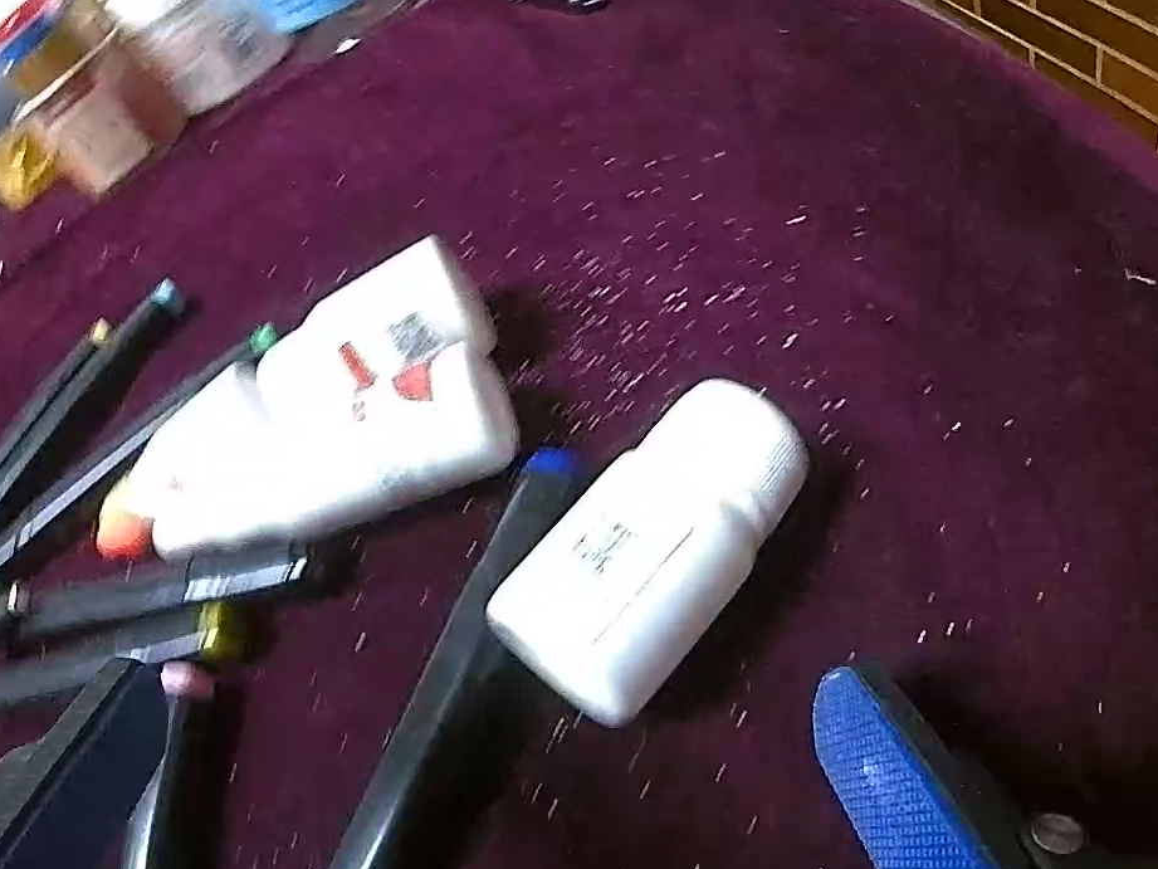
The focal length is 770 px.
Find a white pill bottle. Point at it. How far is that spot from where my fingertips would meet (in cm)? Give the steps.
Where the fingertips would meet: at (489, 660), depth ≈ 12.9 cm
White pill bottle: at (628, 581), depth ≈ 11.9 cm
Forward = object depth - fingertip depth = 11.9 - 12.9 = -1.0 cm
Right of the fingertips ≈ 2.2 cm
Down from the fingertips ≈ -1.5 cm
Total distance = √(forward² + right² + down²) = √((-1.0)² + 2.2² + (-1.5)²) = 2.8 cm
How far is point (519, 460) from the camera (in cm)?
18.0
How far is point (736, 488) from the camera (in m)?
0.12
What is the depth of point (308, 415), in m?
0.18
